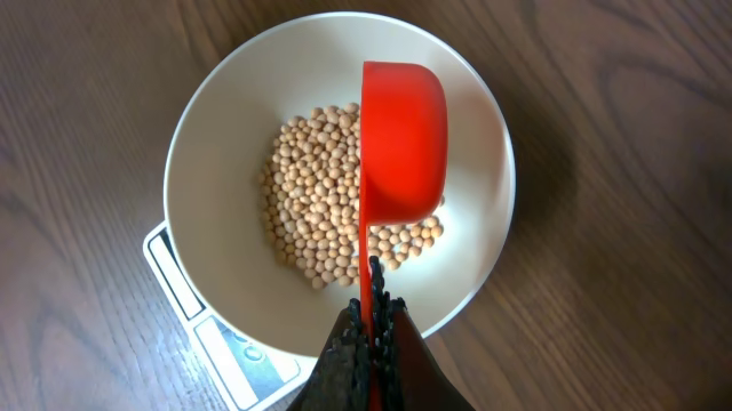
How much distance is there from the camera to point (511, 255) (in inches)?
9.93

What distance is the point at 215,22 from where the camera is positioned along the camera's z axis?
1.008ft

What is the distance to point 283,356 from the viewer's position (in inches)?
9.69

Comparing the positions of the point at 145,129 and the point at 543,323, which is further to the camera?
the point at 145,129

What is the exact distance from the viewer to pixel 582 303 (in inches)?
9.54

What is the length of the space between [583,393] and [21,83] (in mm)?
508

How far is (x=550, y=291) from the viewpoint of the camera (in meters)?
0.246

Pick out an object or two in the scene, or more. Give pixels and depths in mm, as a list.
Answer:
- scoop (399, 136): 107 mm

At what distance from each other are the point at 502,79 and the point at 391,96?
19.5cm

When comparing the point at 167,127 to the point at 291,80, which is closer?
the point at 291,80

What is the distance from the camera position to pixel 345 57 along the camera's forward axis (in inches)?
7.90

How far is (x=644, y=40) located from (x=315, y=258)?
27.5 centimetres

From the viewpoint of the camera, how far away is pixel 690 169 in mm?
245

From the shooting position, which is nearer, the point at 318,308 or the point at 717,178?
the point at 318,308

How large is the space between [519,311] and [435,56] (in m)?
0.173

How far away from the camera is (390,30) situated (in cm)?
18.1

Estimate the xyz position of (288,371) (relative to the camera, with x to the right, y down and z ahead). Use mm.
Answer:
(-49, 111, 245)

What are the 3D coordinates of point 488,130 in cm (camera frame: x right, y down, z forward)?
(5.8, -3.4, 17.1)
